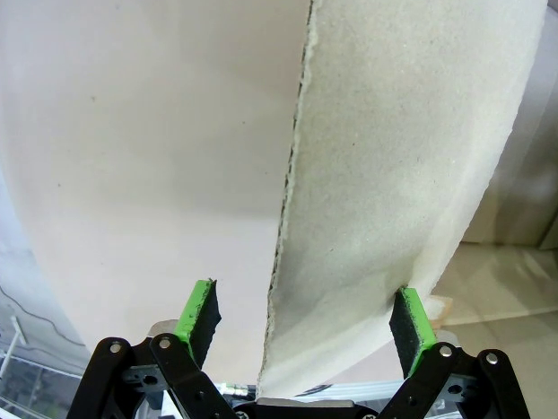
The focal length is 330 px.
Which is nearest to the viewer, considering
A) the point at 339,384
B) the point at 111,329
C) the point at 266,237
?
the point at 266,237

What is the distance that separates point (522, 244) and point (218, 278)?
0.347m

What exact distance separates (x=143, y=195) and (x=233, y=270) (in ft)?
0.373

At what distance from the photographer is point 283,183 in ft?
0.844

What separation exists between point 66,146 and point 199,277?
179mm

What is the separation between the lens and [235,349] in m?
0.403

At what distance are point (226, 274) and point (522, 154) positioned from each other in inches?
12.21

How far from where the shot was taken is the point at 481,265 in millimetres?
271

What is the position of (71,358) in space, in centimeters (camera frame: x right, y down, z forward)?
(-177.8, 126.7, 217.8)

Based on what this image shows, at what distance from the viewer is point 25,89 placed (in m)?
0.195

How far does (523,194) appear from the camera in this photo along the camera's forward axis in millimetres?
264

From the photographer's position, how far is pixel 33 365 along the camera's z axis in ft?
7.860

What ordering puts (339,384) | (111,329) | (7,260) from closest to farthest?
(111,329) < (339,384) < (7,260)

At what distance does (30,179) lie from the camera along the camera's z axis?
0.245 m

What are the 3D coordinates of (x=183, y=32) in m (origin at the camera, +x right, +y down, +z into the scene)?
(-0.063, -0.116, 0.186)

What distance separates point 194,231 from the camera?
284mm

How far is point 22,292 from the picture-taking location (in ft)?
5.490

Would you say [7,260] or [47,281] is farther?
[7,260]

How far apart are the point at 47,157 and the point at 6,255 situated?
1910 millimetres

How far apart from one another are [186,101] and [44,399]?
3541 millimetres

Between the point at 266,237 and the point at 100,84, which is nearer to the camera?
the point at 100,84

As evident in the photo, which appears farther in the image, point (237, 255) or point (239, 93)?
point (237, 255)

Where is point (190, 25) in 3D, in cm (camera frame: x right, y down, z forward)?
(-5.8, -12.0, 18.4)
